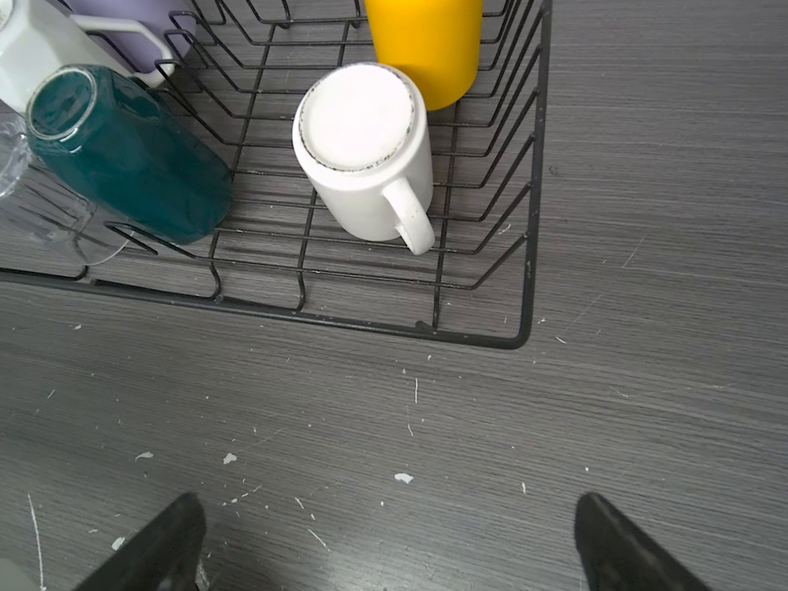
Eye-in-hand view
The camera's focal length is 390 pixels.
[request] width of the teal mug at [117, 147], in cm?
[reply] approximately 7.1cm
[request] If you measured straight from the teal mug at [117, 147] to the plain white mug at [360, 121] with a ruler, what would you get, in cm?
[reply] approximately 14.4cm
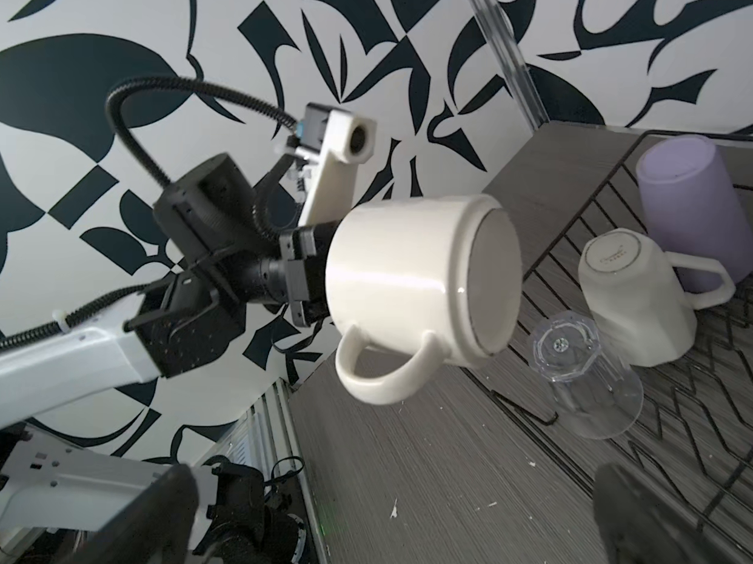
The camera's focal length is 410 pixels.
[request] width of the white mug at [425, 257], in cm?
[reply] approximately 10.1cm
